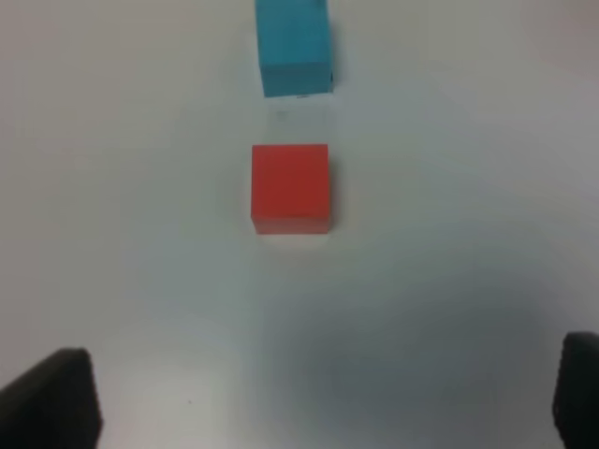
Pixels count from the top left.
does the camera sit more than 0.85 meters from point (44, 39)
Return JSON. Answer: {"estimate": false}
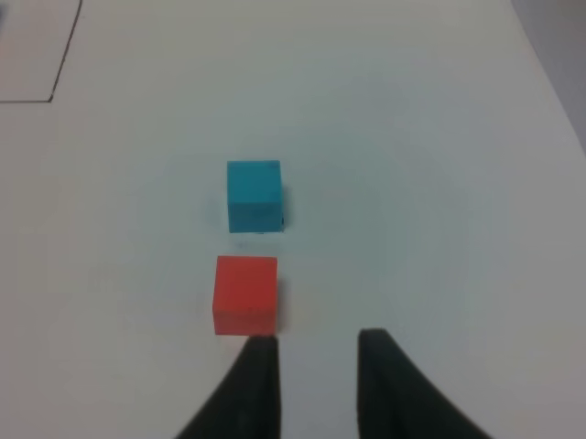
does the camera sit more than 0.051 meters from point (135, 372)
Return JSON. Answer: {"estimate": true}
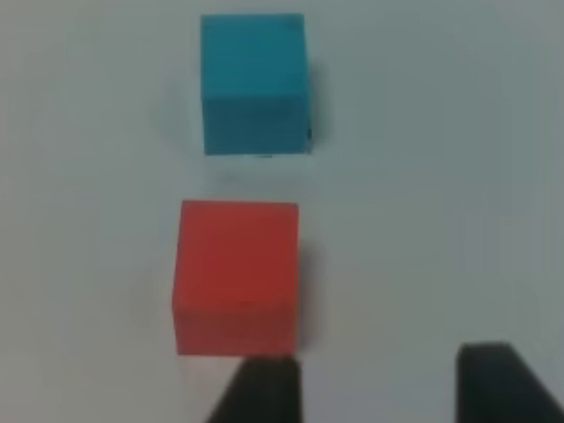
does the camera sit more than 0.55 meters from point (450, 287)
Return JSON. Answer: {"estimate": false}
